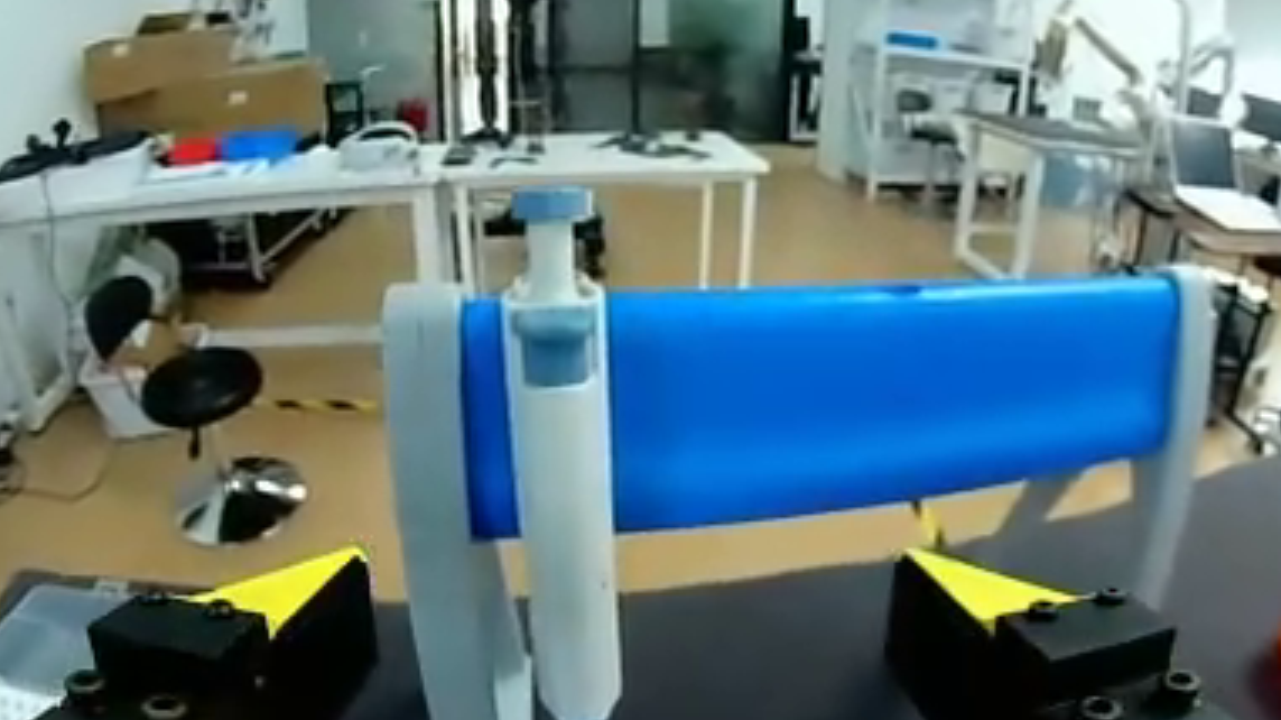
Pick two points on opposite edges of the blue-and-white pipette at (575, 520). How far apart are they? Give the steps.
Actual span ≈ 2.3 cm
Endpoints: (520, 523), (614, 519)
Span in the image = √((614 - 520)² + (523 - 519)²) = 94 px
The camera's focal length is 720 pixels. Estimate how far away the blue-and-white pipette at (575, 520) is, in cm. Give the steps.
Depth = focal length · actual span / span in the image = 720 · 2.3 / 94 = 17.6 cm
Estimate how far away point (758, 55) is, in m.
5.650
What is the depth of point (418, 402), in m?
0.184
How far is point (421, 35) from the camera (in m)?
5.368
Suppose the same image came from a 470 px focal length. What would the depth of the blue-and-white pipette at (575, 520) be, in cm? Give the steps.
Depth = focal length · actual span / span in the image = 470 · 2.3 / 94 = 11.5 cm
